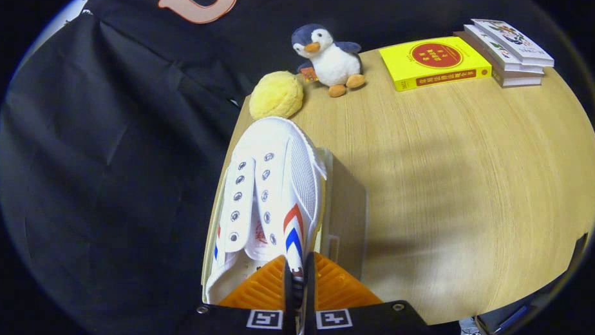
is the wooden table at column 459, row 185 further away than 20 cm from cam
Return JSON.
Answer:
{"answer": true}
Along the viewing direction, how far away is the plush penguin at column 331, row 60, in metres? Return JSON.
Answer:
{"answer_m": 0.443}
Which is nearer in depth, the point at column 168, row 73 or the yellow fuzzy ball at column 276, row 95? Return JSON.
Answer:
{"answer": "yellow fuzzy ball at column 276, row 95"}
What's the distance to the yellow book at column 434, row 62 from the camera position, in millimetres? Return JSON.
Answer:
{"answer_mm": 354}
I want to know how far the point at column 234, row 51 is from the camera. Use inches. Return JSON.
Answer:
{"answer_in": 28.7}
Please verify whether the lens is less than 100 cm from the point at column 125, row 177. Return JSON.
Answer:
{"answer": true}
